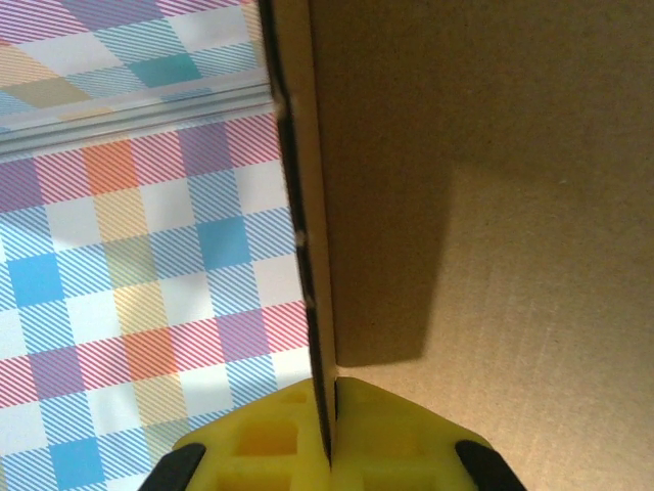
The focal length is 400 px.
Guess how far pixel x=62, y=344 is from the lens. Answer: 0.728 meters
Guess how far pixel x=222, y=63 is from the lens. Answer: 0.602 meters
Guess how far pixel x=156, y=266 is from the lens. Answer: 0.734 meters
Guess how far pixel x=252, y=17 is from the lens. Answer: 0.496 meters
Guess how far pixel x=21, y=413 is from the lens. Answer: 0.728 meters
